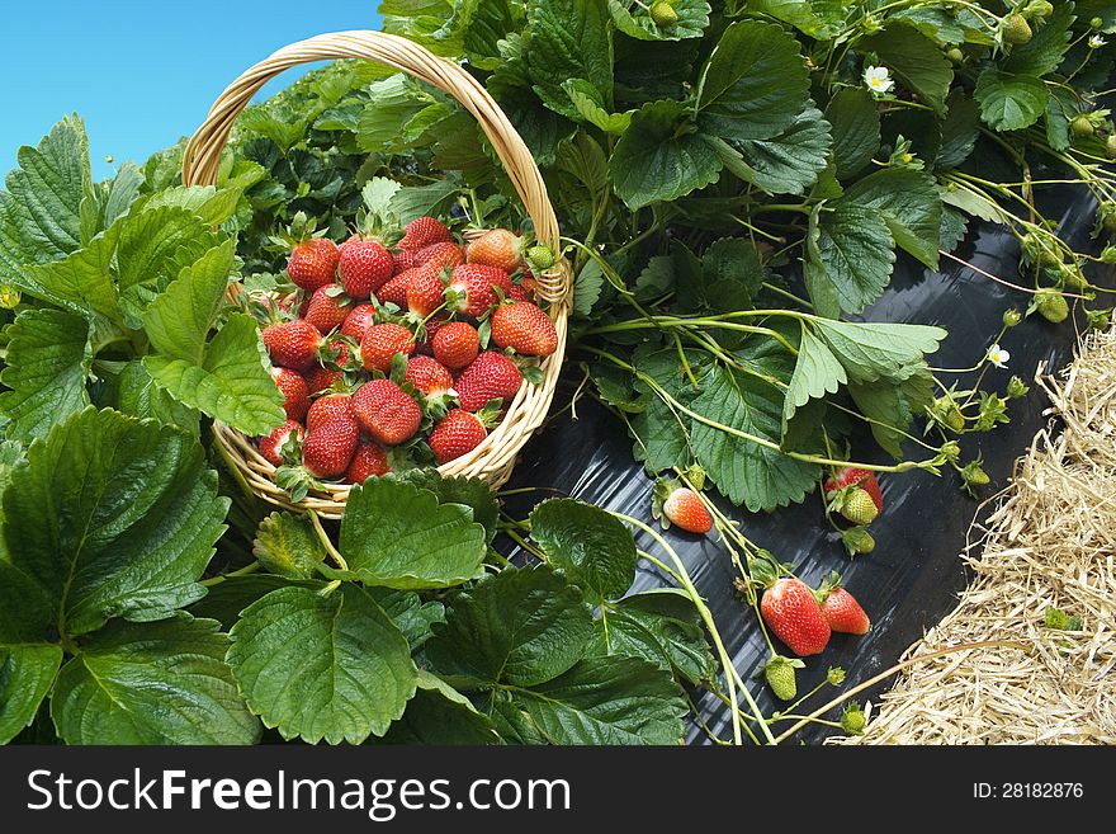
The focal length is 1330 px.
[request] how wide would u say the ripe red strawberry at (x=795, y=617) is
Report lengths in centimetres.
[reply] 3.1 cm
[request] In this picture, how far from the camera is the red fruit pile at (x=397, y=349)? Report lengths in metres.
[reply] 0.732 m
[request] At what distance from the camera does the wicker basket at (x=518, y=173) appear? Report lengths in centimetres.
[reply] 74.3 cm
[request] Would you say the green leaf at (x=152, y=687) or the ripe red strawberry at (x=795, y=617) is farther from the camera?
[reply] The ripe red strawberry
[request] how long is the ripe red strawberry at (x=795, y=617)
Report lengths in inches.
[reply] 1.9 in
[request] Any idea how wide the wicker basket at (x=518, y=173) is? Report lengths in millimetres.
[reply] 247 mm
